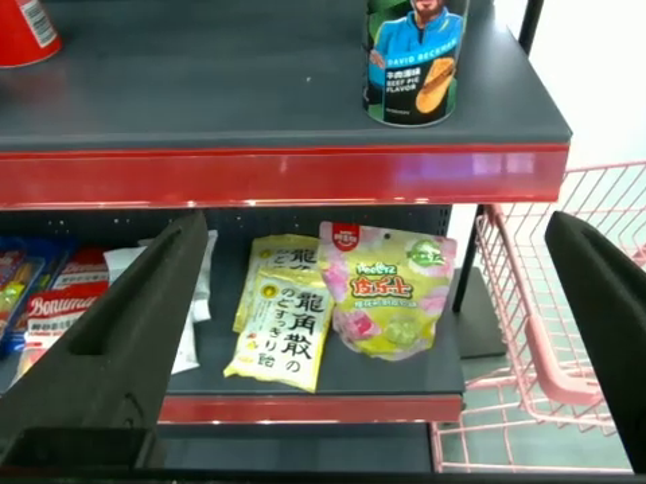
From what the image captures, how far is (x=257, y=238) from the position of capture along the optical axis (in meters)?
0.781

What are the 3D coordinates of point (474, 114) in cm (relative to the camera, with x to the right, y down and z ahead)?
(10.4, -8.8, 30.1)

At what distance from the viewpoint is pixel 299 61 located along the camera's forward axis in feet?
1.227

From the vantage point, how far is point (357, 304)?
582 millimetres

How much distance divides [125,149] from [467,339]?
1096mm

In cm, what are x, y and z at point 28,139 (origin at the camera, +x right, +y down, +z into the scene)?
(-20.3, -7.1, 30.9)

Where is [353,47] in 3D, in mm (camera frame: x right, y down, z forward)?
(26, -171, 387)

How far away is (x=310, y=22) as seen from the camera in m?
0.437

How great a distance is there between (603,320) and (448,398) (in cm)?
55.1

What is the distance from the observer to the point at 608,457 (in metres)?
0.998

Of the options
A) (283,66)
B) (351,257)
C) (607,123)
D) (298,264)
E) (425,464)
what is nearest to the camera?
(283,66)

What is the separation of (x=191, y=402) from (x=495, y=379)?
0.725m

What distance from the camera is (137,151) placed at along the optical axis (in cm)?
30.0

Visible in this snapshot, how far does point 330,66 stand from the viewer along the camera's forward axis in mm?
364

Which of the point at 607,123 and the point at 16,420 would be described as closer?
the point at 16,420

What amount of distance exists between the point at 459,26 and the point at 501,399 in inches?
39.79

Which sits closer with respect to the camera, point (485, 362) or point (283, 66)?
point (283, 66)

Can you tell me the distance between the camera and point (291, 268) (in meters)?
0.722

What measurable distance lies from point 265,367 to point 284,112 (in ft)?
1.332

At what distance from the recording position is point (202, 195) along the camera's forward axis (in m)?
0.308

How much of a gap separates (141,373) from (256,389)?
0.559 m

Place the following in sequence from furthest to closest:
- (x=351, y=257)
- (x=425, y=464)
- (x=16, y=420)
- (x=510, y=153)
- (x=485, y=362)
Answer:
(x=485, y=362) → (x=425, y=464) → (x=351, y=257) → (x=510, y=153) → (x=16, y=420)
